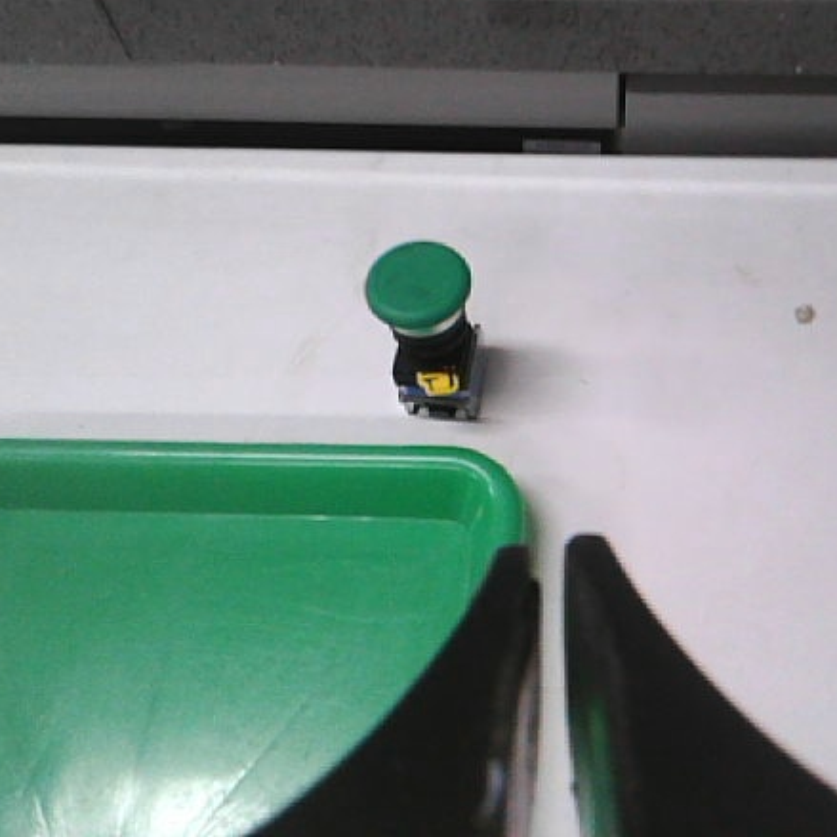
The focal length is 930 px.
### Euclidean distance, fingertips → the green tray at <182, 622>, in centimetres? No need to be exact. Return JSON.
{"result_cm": 27}

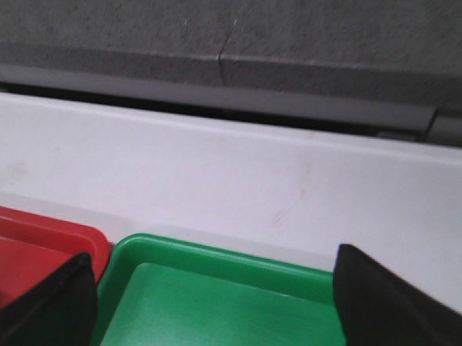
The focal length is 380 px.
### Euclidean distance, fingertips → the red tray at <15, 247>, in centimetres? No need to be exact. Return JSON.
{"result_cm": 37}

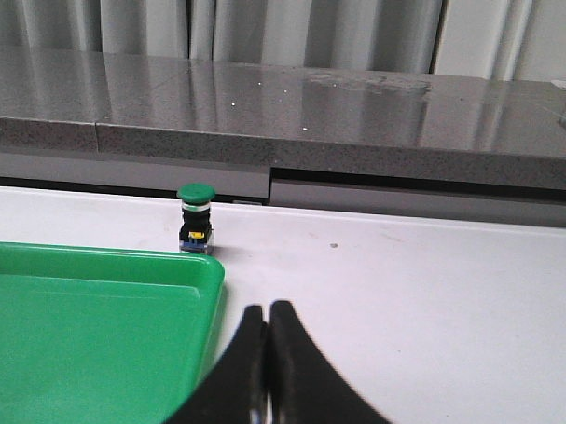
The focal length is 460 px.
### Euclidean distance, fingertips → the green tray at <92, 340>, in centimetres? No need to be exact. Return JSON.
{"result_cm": 30}

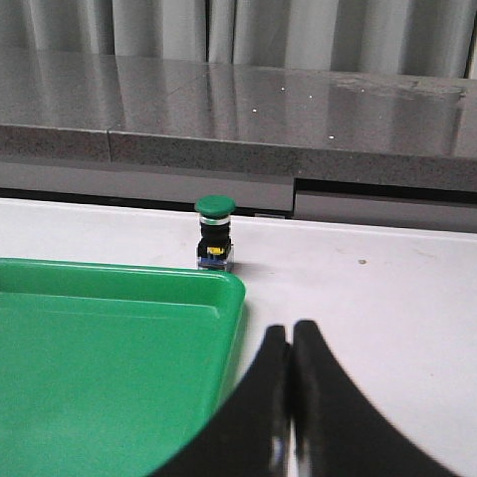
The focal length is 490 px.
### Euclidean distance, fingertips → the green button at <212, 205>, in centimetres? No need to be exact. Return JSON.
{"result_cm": 35}

